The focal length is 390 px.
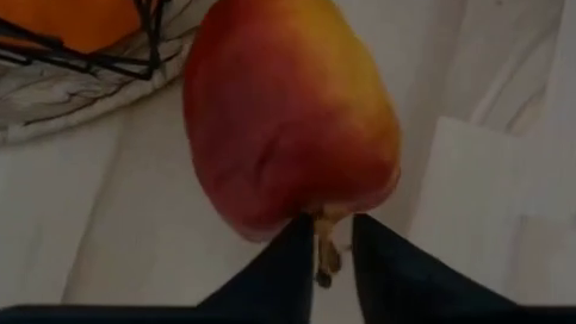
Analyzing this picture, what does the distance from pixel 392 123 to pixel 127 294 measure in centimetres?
13.7

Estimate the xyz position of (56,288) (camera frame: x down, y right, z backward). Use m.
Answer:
(0.056, -0.102, -0.171)

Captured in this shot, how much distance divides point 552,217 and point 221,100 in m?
0.164

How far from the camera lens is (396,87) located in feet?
0.597

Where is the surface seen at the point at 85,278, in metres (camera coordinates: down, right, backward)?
(0.051, -0.089, -0.172)

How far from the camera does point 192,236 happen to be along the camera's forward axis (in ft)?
0.570

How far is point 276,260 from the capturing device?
7.5 centimetres

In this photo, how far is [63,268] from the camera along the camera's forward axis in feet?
0.565

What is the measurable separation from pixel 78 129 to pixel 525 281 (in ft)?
0.712

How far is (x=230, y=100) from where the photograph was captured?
0.382 ft

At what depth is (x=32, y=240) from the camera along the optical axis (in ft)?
0.568

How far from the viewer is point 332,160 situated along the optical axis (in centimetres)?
10.6

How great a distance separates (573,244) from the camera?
17.7 centimetres

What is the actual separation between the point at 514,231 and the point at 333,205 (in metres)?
0.117

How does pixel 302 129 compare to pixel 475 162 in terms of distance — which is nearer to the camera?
pixel 302 129

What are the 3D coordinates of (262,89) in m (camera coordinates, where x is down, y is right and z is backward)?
(-0.021, -0.007, -0.112)

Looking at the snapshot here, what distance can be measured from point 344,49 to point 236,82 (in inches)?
1.34

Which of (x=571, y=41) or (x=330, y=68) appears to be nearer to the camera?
(x=330, y=68)

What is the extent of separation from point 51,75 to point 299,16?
0.117 m

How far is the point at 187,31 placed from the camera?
0.174 meters
